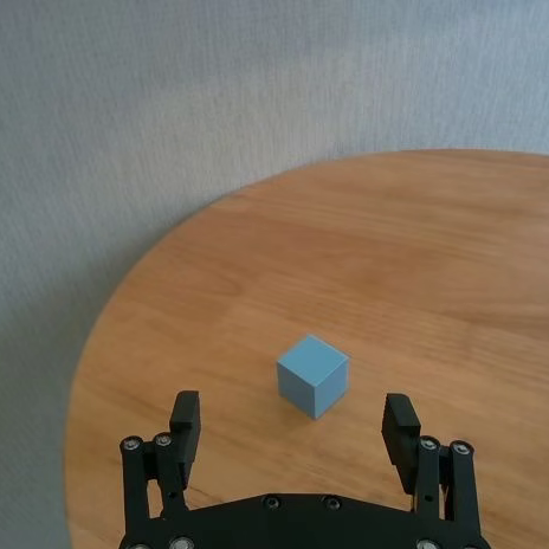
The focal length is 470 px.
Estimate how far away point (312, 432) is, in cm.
26.6
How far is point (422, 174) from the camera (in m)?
0.50
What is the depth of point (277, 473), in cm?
24.7
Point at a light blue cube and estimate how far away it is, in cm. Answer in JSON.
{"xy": [311, 369], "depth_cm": 26.2}
